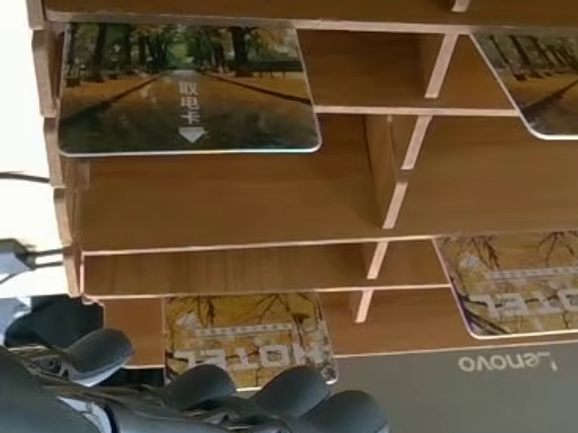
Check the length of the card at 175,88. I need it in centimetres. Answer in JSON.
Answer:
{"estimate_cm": 5.3}
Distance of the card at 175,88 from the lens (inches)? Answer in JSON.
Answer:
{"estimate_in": 5.6}
